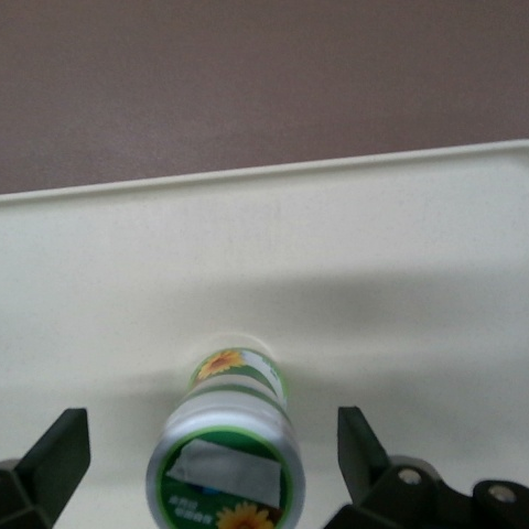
The distance from the fingertips to the tray @ [51, 287] is 4.8 inches.
To point right at the green gum @ [228, 456], I need to shift 0.2 inches to the right and 0.3 inches down.
